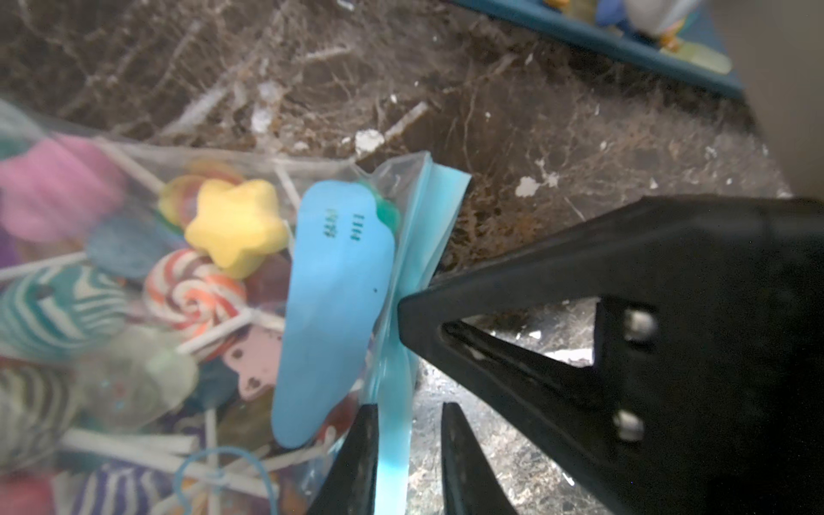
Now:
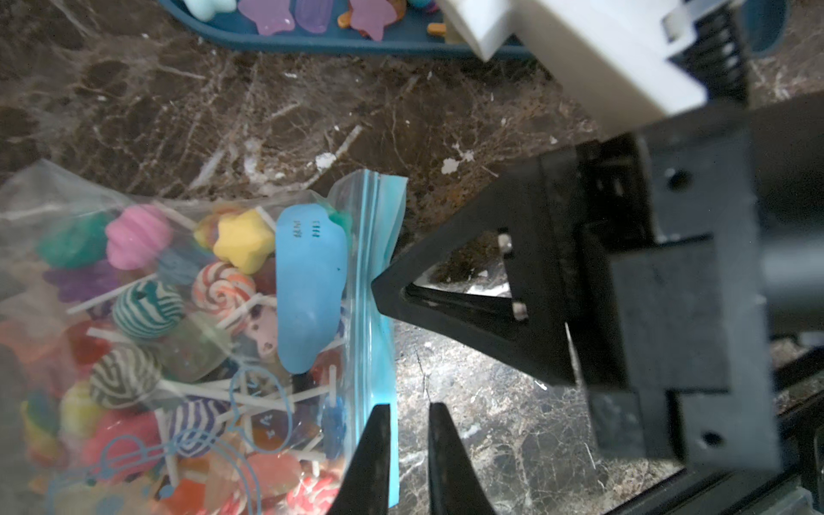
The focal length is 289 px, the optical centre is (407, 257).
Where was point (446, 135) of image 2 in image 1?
[532, 145]
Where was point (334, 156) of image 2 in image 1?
[381, 137]
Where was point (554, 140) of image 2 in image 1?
[654, 185]
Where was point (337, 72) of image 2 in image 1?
[411, 19]
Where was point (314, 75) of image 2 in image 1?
[379, 14]
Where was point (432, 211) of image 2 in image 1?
[492, 242]
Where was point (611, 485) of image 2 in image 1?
out of view
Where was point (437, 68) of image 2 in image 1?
[540, 52]
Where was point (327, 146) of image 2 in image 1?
[375, 122]
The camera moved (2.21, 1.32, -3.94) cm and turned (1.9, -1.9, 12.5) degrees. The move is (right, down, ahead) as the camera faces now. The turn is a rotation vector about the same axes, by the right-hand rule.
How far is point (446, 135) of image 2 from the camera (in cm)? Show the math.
In image 1: (532, 145)
Lens distortion: small
Without the rotation = (532, 145) rotated by (-1.9, 1.9, -12.5) degrees = (515, 129)
Disparity in x = 515 - 446 = 69 px
Pixels from centre = 515 - 407 = 108 px
Depth = (focal length * move right - pixels from centre * move ahead) / disparity = (289 * 2.21 - 108 * (-3.94)) / 69 = (638.69 - (-425.52)) / 69 = 1064.21 / 69 = 15.4 cm
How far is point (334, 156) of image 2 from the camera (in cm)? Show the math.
In image 1: (381, 137)
Lens distortion: small
Without the rotation = (381, 137) rotated by (-1.9, 1.9, -12.5) degrees = (367, 156)
Disparity in x = 367 - 334 = 33 px
Pixels from centre = 367 - 407 = -40 px
Depth = (focal length * move right - pixels from centre * move ahead) / disparity = (289 * 2.21 - (-40) * (-3.94)) / 33 = (638.69 - 157.6) / 33 = 481.09 / 33 = 14.6 cm
